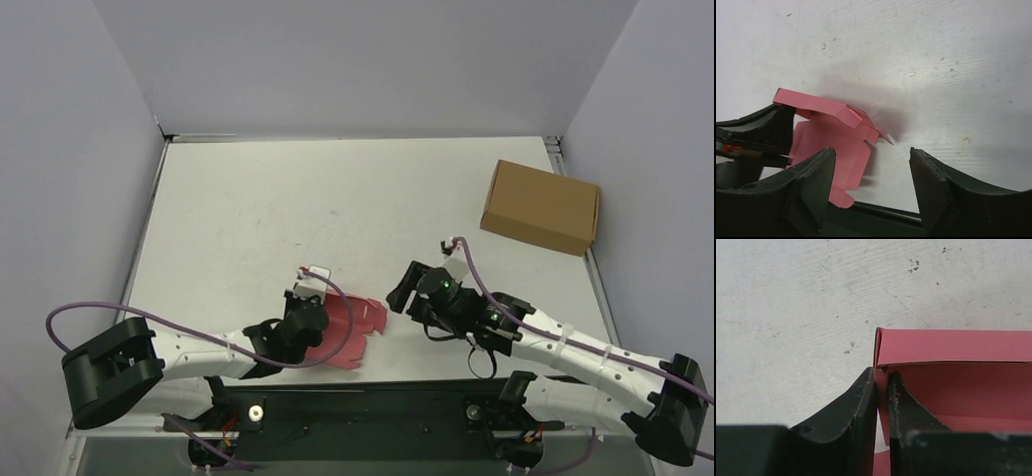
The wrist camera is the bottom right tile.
What distance separates pixel x=980, y=297 from the paper box seen at x=1003, y=377?
a) 19 mm b) 53 mm c) 89 mm d) 32 mm
c

The paper box seen at x=1003, y=377 and pixel x=983, y=299: which is further from the camera?
a) pixel x=983, y=299 b) the paper box seen at x=1003, y=377
a

Next: pixel x=869, y=409 or pixel x=731, y=303, which is closer to the camera?
a) pixel x=731, y=303 b) pixel x=869, y=409
b

What's the distance to pixel x=997, y=278 from the camera position?
a) 197 mm b) 101 mm
a

So how far is pixel x=997, y=278 from pixel x=755, y=355?
a) 188 mm b) 96 mm c) 49 mm
a

Depth reading at pixel x=980, y=297?
a) 197 mm b) 97 mm c) 48 mm
a

From the camera, how far is pixel x=755, y=355?
a) 222 mm b) 113 mm
a

Distance of pixel x=887, y=312 from camera < 100 mm?
a) No b) Yes
a

